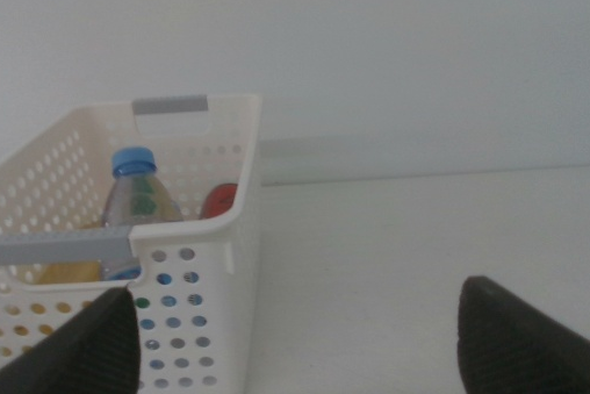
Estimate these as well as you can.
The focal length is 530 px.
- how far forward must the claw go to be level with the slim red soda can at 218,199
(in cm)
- 34.3 centimetres
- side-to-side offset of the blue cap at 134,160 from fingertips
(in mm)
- left 116 millimetres
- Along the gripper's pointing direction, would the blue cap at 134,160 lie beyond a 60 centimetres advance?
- nope
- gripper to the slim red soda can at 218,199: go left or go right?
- left
